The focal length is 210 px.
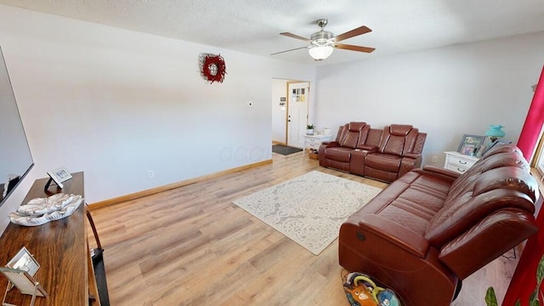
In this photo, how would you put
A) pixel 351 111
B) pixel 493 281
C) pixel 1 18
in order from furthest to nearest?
pixel 351 111
pixel 1 18
pixel 493 281

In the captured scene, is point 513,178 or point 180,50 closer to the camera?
point 513,178

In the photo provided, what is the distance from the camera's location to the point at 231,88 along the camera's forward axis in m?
3.99

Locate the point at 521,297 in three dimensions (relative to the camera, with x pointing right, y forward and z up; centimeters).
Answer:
(130, 109, -75)

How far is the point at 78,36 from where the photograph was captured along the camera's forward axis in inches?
97.7

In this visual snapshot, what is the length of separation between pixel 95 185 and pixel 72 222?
209cm

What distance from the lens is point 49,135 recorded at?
2.47 meters

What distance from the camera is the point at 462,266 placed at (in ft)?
3.87

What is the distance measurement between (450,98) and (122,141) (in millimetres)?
5400

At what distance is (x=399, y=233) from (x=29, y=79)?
3885 millimetres

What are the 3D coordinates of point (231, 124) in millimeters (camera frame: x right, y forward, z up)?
(-806, 4160, 568)

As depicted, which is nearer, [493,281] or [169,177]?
[493,281]

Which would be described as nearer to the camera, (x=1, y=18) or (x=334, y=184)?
(x=1, y=18)

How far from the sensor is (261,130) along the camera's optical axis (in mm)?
4703

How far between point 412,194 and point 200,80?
137 inches

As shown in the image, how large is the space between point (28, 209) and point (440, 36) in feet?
15.4

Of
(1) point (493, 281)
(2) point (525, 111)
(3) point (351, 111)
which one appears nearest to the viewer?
(1) point (493, 281)

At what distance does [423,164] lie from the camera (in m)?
4.23

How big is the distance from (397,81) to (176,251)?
15.8 ft

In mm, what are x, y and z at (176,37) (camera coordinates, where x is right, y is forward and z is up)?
(-1441, 3143, 1736)

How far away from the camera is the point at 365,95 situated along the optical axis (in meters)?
4.77

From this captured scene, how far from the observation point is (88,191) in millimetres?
2805

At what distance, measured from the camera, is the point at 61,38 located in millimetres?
2395
